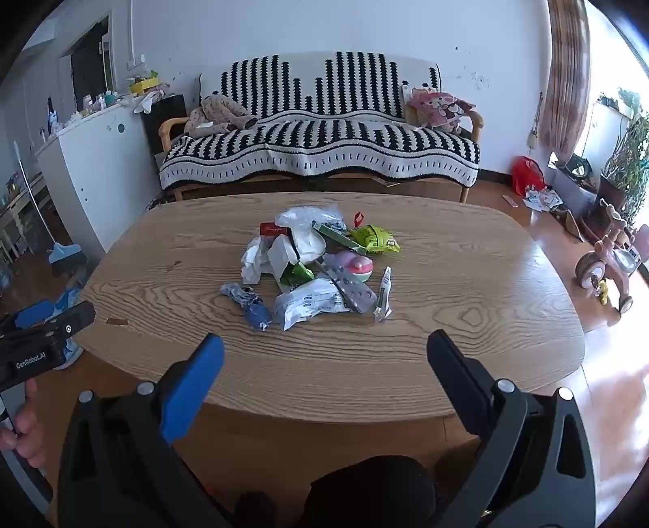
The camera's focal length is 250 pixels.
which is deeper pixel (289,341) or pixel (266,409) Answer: pixel (289,341)
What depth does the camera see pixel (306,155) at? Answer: 1030 mm
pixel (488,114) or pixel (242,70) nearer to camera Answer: pixel (242,70)
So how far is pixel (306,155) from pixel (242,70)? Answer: 928 mm
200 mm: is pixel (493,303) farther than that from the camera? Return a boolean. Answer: true
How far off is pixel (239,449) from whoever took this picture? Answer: 567 mm
